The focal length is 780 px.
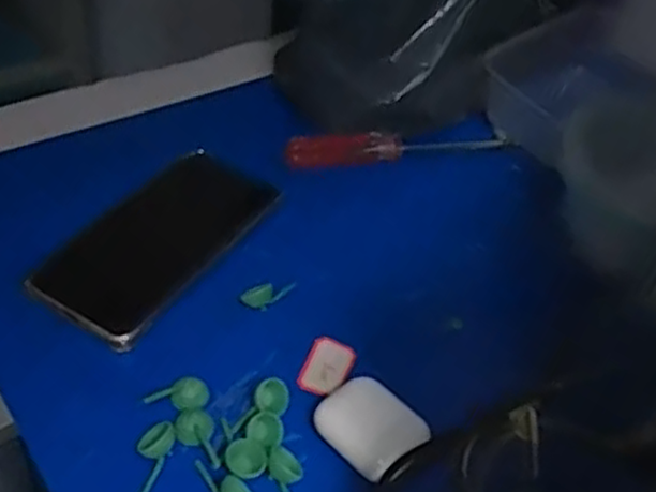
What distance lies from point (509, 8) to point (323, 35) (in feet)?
0.496

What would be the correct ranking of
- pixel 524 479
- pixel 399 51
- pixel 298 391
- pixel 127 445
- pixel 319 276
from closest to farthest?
pixel 524 479, pixel 127 445, pixel 298 391, pixel 319 276, pixel 399 51

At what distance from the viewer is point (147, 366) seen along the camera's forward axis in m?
0.418

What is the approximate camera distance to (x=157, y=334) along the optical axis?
0.432m

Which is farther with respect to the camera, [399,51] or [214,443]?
[399,51]

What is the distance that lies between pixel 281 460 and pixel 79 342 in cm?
13.0

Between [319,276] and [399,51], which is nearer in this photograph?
[319,276]

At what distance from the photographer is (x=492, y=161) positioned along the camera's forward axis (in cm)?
58.4

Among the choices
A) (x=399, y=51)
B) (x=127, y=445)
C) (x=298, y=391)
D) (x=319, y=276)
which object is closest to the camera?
(x=127, y=445)

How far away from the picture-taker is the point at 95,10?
1.581 m

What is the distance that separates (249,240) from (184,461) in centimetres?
15.9

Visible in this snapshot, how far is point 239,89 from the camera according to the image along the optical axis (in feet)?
2.045

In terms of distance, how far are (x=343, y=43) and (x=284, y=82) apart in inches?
3.58

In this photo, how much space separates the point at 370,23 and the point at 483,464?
11.89 inches

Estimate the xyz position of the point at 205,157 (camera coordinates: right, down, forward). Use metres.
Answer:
(-0.084, -0.061, 0.530)

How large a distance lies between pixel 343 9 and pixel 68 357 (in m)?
0.279

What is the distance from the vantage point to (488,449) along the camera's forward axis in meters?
0.335

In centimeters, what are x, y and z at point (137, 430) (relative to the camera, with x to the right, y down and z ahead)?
(-9.5, 9.2, 38.2)

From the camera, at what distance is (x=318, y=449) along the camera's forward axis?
38.8 cm

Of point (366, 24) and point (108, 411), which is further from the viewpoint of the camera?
point (366, 24)

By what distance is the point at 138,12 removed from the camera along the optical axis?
1487mm

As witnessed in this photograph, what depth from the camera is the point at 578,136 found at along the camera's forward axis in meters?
0.494

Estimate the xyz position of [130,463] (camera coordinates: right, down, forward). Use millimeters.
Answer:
(-95, 105, 369)
